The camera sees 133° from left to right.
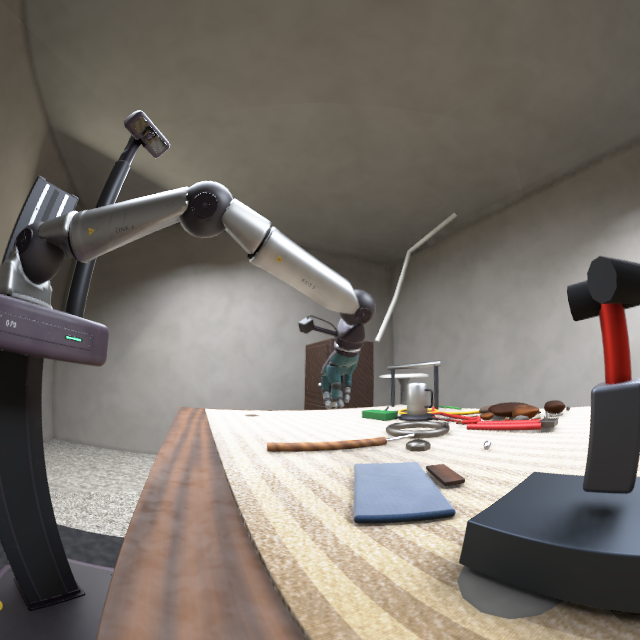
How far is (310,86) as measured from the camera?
4.226 feet

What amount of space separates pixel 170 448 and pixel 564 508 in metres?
0.685

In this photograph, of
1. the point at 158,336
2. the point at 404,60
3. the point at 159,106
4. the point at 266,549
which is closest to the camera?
the point at 266,549

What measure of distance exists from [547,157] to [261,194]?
2.677 metres

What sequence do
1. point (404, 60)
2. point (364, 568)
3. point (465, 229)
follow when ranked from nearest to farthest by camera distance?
point (364, 568) < point (404, 60) < point (465, 229)

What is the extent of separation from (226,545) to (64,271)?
3.334 m

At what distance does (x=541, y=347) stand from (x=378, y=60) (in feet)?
8.307

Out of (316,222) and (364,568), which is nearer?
(364,568)

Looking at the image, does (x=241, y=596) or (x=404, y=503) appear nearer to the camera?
(x=241, y=596)

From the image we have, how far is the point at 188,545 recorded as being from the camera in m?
0.186

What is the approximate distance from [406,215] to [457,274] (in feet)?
3.003

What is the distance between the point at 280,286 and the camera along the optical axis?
3.271 metres

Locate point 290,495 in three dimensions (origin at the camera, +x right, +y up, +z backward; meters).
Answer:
(-0.041, -0.244, -0.329)

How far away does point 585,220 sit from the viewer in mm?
1482

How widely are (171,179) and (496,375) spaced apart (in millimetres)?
3640

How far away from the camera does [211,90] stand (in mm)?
1244

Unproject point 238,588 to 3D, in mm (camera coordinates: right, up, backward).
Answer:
(-65, -214, -138)

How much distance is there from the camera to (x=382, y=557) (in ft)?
0.583

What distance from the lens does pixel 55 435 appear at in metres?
1.778

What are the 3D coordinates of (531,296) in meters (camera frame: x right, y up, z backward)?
(1.966, 0.218, -2.035)

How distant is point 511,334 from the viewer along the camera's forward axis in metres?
2.211

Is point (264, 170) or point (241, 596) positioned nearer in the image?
point (241, 596)

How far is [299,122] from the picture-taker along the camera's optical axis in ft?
5.229
